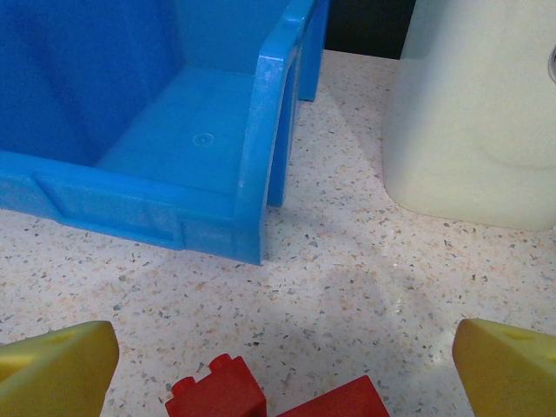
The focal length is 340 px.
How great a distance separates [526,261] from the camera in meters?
0.205

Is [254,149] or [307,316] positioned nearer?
[254,149]

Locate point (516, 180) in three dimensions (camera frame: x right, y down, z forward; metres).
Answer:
(0.132, -0.018, 0.187)

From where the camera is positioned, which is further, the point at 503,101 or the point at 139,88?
the point at 139,88

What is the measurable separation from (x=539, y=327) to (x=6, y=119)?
0.295 m

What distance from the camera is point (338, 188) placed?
0.789 ft

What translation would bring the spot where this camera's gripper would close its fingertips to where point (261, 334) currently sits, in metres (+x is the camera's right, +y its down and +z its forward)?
(-0.010, 0.026, 0.076)

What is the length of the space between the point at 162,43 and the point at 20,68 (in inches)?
5.71

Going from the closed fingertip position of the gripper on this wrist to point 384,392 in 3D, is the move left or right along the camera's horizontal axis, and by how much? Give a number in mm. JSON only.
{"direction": "right", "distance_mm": 46}

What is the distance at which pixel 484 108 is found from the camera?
0.537 feet

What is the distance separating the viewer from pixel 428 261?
0.202m

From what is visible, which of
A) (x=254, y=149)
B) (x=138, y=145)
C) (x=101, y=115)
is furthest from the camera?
(x=138, y=145)

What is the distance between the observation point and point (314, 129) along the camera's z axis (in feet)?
0.941

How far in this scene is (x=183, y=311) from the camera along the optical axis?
0.574 ft

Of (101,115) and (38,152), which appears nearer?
(38,152)

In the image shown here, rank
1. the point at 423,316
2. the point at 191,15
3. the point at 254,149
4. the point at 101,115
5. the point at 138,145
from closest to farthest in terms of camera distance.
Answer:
the point at 254,149 → the point at 423,316 → the point at 101,115 → the point at 138,145 → the point at 191,15

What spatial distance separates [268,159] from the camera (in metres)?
0.136

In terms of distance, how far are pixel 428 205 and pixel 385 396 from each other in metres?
0.121

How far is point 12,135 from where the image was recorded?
174mm

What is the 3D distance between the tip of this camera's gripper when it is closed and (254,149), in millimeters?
73

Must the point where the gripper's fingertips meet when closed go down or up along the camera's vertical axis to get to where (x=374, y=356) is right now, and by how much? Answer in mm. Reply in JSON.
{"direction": "down", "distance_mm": 35}

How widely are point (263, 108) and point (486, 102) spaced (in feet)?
0.363

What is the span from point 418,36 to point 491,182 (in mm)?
97

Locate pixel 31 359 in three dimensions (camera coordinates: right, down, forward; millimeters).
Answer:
(-51, 30, 69)

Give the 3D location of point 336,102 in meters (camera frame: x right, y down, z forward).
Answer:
(0.053, -0.102, 0.316)

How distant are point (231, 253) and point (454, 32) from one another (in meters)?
0.146

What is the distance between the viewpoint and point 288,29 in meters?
0.141
